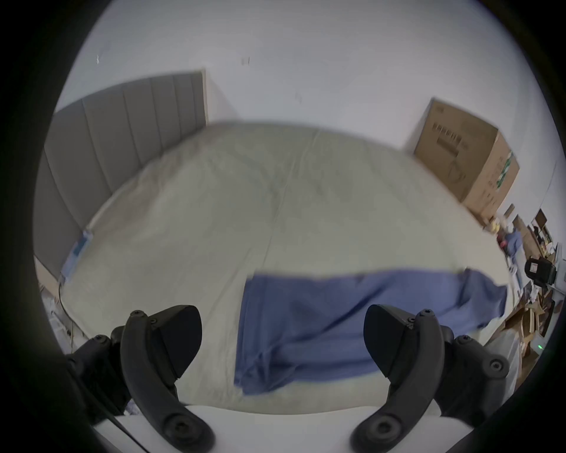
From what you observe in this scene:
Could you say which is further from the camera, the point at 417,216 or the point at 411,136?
the point at 411,136

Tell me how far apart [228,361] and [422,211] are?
0.613 m

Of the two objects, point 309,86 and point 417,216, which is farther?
point 309,86

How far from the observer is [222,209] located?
332 mm

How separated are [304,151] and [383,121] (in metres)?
0.778

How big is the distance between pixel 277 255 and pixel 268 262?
20mm

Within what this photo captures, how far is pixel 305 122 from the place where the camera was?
0.929 metres

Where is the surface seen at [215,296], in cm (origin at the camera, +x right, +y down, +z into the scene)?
(-9.7, 9.9, 21.2)

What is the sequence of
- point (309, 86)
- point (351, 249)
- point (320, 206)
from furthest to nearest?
point (309, 86) → point (320, 206) → point (351, 249)

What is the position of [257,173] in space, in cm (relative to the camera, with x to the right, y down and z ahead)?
(-7.0, -14.3, 43.1)

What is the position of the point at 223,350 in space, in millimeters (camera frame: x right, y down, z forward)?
(-74, 155, 163)

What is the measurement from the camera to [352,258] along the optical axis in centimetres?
28.0

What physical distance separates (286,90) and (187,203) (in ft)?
3.008

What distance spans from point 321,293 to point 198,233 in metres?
0.238

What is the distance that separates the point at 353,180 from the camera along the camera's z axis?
1.518 ft

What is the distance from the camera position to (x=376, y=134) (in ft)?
3.007

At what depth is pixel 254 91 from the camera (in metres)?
0.791

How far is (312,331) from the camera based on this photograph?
19.1 cm

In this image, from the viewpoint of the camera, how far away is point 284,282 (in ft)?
0.785

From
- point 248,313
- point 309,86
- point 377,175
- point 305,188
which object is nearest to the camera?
point 248,313

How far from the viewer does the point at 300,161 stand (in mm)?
508

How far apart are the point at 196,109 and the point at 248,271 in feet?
3.177

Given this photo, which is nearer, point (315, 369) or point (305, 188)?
point (315, 369)
